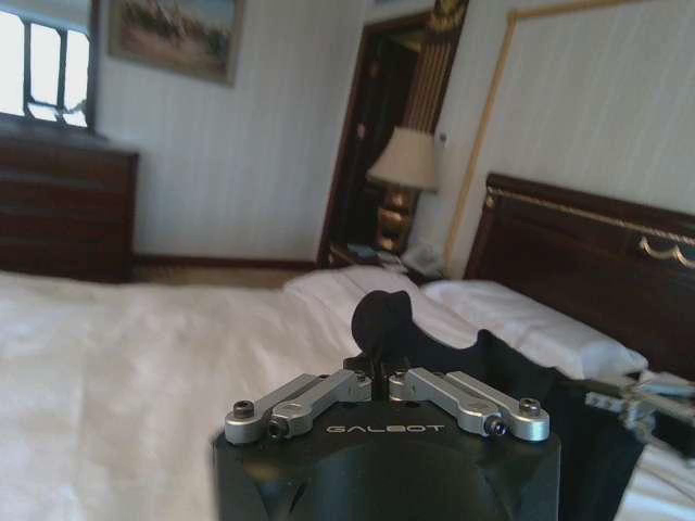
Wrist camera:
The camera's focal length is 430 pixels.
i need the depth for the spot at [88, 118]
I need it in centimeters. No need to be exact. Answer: 270
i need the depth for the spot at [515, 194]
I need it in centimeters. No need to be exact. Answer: 209
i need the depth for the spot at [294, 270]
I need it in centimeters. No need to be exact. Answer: 382
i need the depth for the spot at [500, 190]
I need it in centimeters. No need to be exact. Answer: 216
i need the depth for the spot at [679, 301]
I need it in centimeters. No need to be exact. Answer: 152
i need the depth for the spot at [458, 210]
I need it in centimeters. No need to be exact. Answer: 245
